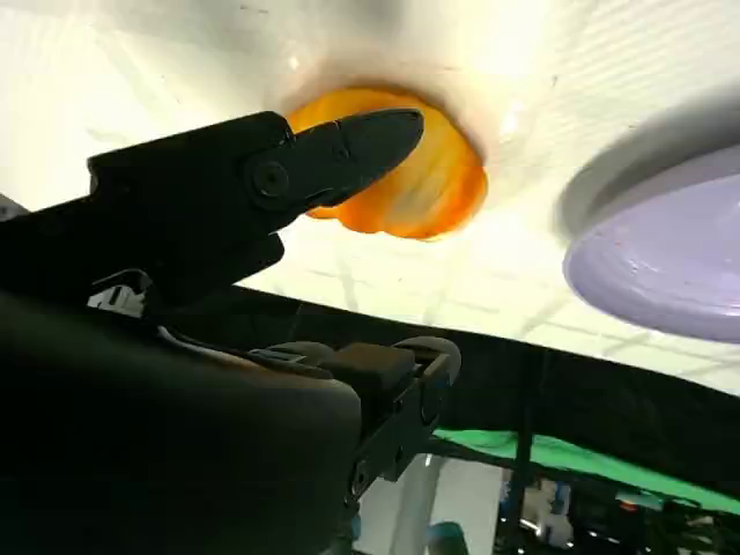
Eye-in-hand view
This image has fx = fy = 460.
> Which lies at the greater depth: point (630, 378) or point (263, 105)?
point (630, 378)
> Distance of point (718, 221) from camera < 33 cm?
Yes
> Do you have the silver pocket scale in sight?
No
